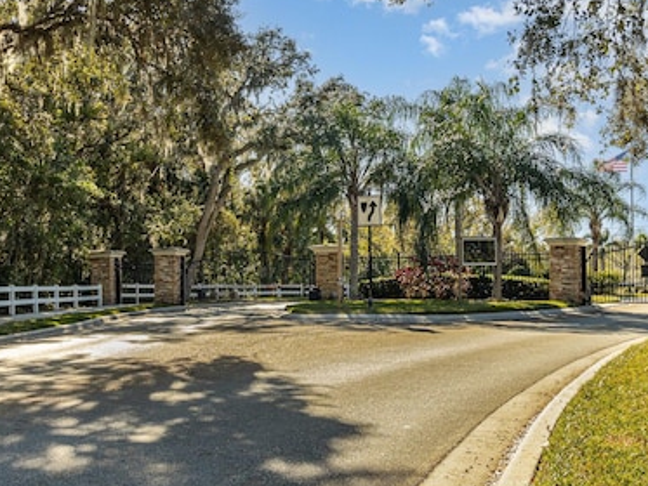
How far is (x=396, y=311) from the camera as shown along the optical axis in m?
19.2

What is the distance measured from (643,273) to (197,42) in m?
23.2

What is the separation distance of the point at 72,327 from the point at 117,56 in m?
6.50

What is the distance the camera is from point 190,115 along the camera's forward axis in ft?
52.1

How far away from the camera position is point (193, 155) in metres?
27.2

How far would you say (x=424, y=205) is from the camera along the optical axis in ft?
85.0

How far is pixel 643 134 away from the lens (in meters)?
9.39

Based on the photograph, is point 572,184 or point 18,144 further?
point 572,184

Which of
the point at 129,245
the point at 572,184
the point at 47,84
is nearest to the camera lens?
the point at 47,84

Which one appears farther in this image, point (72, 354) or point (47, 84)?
point (47, 84)

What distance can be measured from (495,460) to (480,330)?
10233 millimetres

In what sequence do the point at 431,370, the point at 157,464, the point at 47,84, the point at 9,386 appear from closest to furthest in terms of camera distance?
the point at 157,464
the point at 9,386
the point at 431,370
the point at 47,84

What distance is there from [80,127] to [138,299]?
278 inches

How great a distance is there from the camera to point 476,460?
5109 mm

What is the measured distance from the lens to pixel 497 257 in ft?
80.4

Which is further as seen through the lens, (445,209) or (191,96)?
(445,209)

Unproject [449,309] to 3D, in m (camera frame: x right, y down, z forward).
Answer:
(3.62, 1.95, 19.38)

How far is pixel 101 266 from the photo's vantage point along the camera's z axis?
80.6 ft

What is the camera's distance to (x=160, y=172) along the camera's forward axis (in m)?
31.9

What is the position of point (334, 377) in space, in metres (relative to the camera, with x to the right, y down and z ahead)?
(0.13, 1.73, 8.51)

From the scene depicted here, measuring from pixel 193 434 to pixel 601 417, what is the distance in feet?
11.7

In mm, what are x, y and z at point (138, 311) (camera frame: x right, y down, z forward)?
(-5771, 2136, 20587)

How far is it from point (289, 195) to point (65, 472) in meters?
23.4
